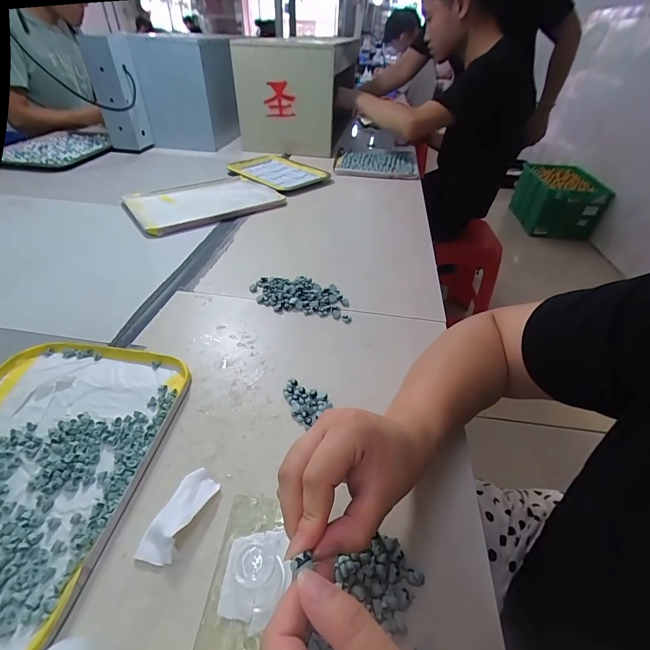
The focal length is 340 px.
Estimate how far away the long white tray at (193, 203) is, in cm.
76.4
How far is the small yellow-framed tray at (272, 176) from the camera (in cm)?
92.4
